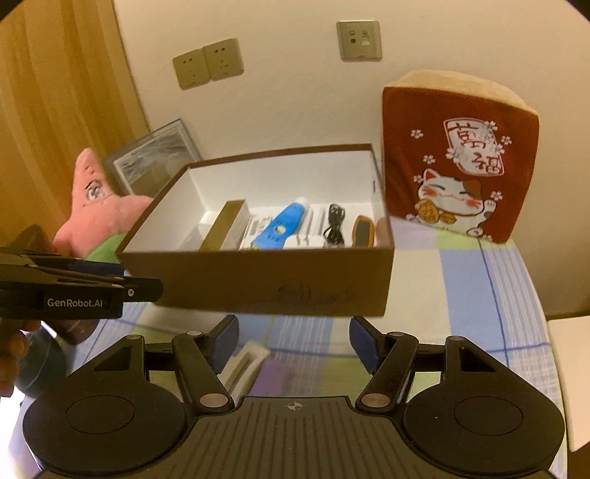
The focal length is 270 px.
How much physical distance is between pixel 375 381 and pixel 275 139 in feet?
2.04

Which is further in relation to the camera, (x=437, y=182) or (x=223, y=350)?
(x=437, y=182)

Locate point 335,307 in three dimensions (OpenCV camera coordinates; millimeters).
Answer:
(46, 59, 312)

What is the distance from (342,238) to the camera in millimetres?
400

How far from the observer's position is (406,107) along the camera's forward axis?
1.014 feet

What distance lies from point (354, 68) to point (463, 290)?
46.1 cm

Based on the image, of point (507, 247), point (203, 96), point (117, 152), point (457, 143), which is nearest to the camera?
point (457, 143)

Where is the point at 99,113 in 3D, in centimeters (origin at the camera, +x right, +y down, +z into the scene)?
(-43.6, -31.8, 43.8)

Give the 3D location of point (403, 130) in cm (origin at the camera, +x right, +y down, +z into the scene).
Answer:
(15.1, -17.5, 33.5)

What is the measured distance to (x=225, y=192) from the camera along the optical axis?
50.7 centimetres

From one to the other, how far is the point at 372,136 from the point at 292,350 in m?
0.48

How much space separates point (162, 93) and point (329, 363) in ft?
2.26

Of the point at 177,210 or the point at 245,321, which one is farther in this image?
the point at 177,210

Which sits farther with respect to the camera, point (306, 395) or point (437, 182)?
point (437, 182)

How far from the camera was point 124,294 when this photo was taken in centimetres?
15.5

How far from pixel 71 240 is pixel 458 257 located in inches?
25.09

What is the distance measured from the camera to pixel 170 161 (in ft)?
1.92

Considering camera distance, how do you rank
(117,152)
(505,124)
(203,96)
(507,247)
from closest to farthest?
(505,124) → (507,247) → (117,152) → (203,96)

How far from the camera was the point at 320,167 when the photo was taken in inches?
17.54

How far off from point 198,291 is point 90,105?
0.50 meters

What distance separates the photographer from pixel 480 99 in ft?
0.80

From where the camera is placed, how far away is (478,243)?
36.7cm

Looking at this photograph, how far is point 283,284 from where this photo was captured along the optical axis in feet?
0.96
